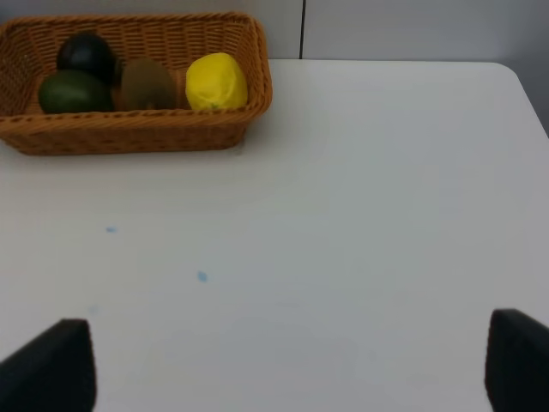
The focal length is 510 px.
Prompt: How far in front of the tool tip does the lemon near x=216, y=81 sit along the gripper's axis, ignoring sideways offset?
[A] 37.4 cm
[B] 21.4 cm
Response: A

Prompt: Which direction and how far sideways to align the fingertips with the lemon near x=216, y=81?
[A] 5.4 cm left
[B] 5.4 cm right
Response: A

